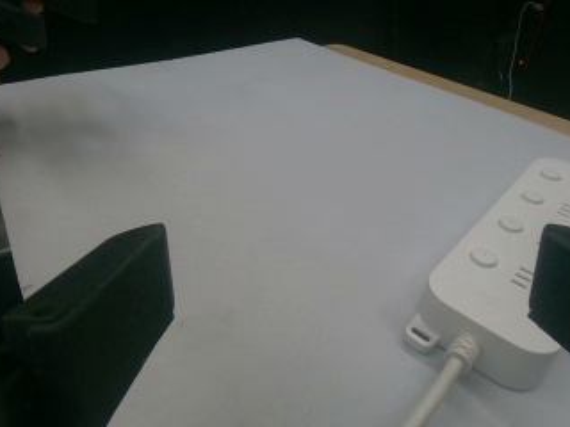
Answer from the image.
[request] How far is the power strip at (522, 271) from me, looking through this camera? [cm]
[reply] about 20.1 cm
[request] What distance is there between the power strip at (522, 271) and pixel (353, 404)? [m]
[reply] about 0.115 m
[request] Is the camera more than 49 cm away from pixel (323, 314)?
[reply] no
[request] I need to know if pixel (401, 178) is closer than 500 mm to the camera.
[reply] yes
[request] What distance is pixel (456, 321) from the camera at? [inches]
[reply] about 7.2 in
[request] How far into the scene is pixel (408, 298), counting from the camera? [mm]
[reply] about 229 mm
